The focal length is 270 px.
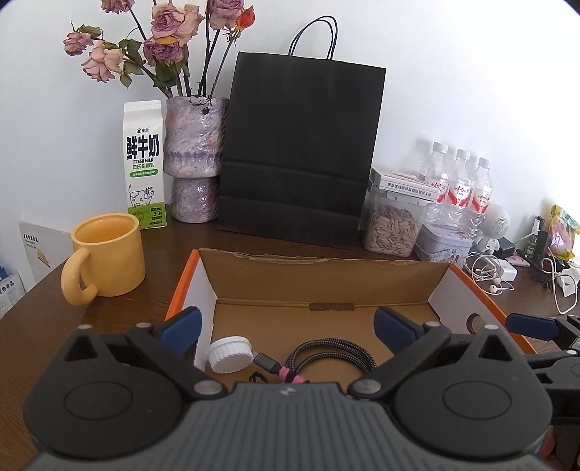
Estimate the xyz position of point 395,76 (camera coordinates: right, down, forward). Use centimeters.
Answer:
(21.8, -33.7, 44.5)

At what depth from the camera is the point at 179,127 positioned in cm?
40.9

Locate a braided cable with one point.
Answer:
[334, 353]

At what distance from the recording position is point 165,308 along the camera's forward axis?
28.5 centimetres

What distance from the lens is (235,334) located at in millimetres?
265

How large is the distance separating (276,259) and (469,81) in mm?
573

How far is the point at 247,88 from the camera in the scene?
1.294 feet

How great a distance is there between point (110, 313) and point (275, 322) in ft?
0.640

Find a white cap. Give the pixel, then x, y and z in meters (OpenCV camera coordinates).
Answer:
(230,354), at (-0.046, 0.089, 0.199)

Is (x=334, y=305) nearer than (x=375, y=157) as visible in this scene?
Yes

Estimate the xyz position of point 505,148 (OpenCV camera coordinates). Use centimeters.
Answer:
(52.6, -22.6, 46.8)

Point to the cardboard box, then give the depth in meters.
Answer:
(326,283), 0.307 meters

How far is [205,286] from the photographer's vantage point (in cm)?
27.5

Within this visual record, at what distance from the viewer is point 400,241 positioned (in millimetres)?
469

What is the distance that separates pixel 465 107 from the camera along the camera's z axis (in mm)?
447

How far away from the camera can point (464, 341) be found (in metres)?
0.075

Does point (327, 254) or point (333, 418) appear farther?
point (327, 254)

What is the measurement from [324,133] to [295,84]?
9.8cm

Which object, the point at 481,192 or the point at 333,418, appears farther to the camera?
the point at 481,192

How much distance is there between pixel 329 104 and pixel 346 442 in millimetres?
441
